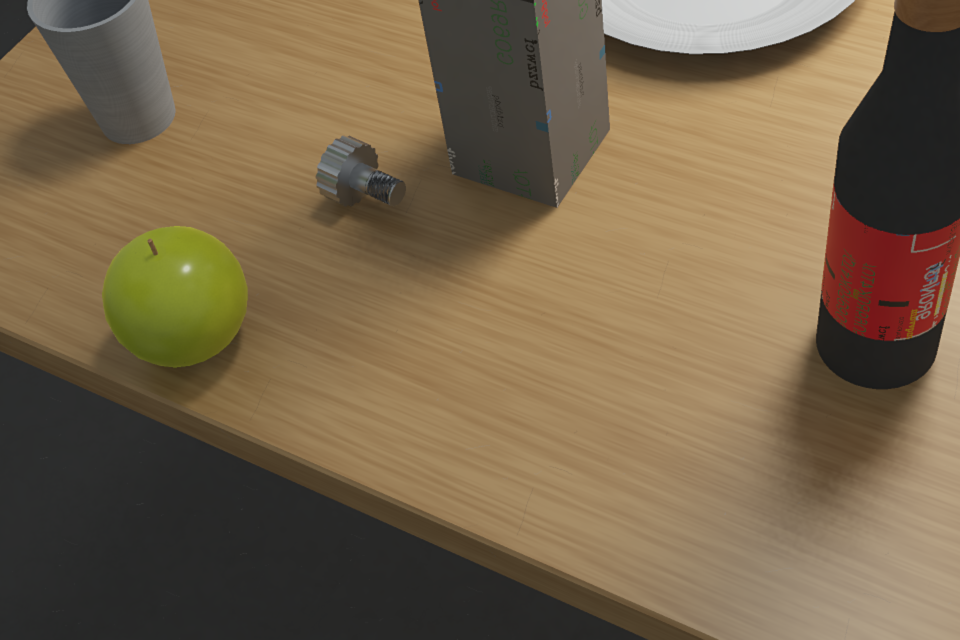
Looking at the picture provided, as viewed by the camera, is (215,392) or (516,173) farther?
(516,173)

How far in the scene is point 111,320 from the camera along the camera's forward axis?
27.76 inches

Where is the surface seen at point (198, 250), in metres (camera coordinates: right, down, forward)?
(-0.145, -0.036, 0.704)

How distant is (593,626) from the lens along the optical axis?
1.615 m

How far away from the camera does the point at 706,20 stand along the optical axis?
2.815ft

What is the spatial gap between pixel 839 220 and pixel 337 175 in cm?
29.2

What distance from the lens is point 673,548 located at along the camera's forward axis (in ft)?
2.091

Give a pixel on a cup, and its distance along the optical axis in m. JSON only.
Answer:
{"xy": [110, 62], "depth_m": 0.799}

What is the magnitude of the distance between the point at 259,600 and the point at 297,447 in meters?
1.047

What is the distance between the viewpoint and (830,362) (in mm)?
685

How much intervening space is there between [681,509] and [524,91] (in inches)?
9.14

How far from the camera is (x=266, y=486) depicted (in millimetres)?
1794

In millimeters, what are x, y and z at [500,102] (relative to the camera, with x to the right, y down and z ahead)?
(11, -117, 734)

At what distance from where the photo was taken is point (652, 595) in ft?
2.047

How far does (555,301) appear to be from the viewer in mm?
738

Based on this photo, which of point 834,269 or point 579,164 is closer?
point 834,269

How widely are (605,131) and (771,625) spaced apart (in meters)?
0.322

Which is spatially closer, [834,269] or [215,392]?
[834,269]
